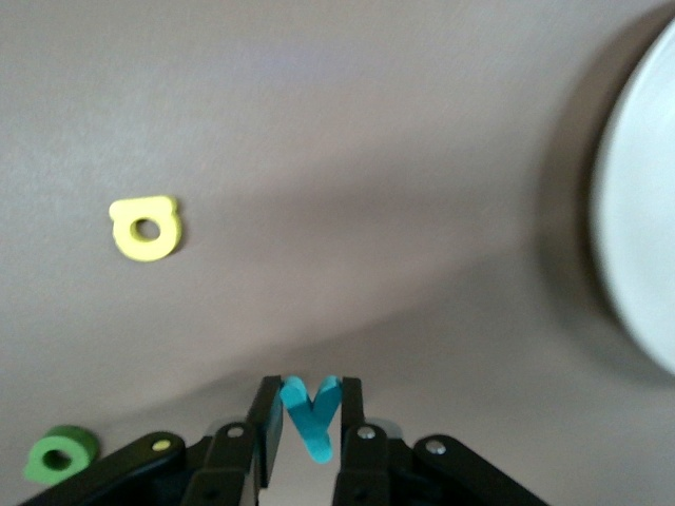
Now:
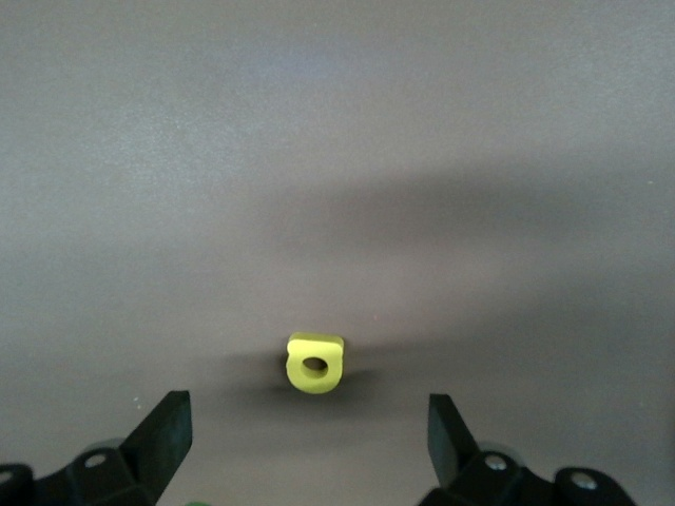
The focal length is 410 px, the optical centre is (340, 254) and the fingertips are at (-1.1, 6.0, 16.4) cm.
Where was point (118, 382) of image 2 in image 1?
out of view
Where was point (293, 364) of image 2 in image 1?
[119, 229]
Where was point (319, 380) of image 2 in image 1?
[148, 244]
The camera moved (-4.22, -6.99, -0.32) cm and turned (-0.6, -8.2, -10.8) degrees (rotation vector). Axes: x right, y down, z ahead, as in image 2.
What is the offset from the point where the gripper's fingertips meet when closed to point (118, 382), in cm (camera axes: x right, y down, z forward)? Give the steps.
In image 1: out of view, so can't triangulate
Estimated depth ≈ 19.1 cm
Right of the camera = (x − centre x) × depth ÷ focal length = (118 − 340) × 19.1 ÷ 410 = -10.3 cm
Down from the camera = (y − centre y) × depth ÷ focal length = (382 − 254) × 19.1 ÷ 410 = 6.0 cm
From the fingertips = (right, down, depth) − fingertips = (-10.3, 6.0, 19.1) − (-1.1, 6.0, 16.4) = (-9.2, 0.0, 2.7) cm
Would closing now pinch that exact spot? no
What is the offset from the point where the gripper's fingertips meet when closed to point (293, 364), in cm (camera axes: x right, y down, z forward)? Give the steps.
In image 1: (119, 229)
Lens distortion: small
Without the rotation = (119, 229) rotated by (0.6, 8.2, 10.8) degrees = (197, 193)
Shift in y = 193 − 364 = -171 px
Pixels from centre = 193 − 254 = -61 px
Depth = (focal length × move down − pixels from centre × move ahead) ÷ shift = (410 × (-6.99) − (-61) × (-0.32)) ÷ (-171) = (-2865.9 − 19.52) ÷ (-171) = -2885.42 ÷ (-171) = 16.9 cm
Right of the camera = (x − centre x) × depth ÷ focal length = (293 − 340) × 16.9 ÷ 410 = -1.9 cm
Down from the camera = (y − centre y) × depth ÷ focal length = (364 − 254) × 16.9 ÷ 410 = 4.5 cm
From the fingertips = (right, down, depth) − fingertips = (-1.9, 4.5, 16.9) − (-1.1, 6.0, 16.4) = (-0.8, -1.5, 0.5) cm
Would closing now pinch that exact spot? maybe
